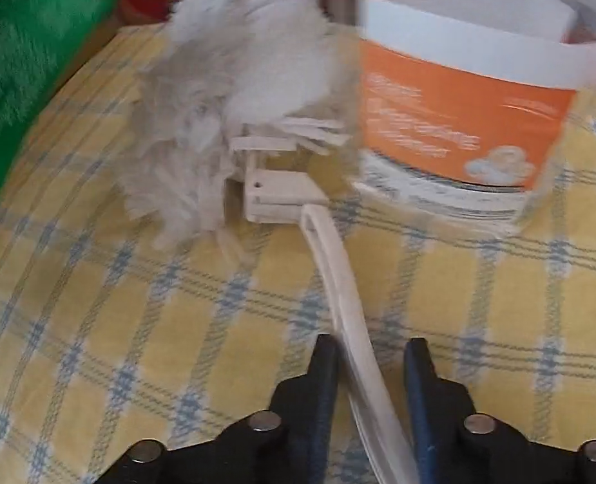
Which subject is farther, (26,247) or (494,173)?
(26,247)

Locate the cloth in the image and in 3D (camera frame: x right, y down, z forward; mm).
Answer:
[509,345], at (72, 36, 119)

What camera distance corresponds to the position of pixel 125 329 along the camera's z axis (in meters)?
0.14

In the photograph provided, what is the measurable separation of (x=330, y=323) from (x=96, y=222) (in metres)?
0.12

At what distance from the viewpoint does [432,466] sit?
0.07 metres

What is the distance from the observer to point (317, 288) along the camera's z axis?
0.14 m

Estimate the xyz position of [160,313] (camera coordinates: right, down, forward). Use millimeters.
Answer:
(-54, 27, 146)

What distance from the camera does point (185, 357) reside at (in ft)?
0.45

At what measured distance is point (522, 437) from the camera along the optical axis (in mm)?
64

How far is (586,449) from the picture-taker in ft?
0.18

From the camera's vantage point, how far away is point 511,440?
0.208 feet

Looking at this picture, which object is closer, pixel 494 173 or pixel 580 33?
pixel 580 33

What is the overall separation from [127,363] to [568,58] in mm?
169

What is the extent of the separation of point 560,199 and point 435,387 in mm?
114

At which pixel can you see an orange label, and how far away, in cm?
(464, 74), 8.2 cm

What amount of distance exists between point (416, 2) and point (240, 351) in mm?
119

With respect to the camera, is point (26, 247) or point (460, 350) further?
point (26, 247)

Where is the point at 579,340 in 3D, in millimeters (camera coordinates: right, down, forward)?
(100, 37, 114)

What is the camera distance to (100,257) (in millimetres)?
166
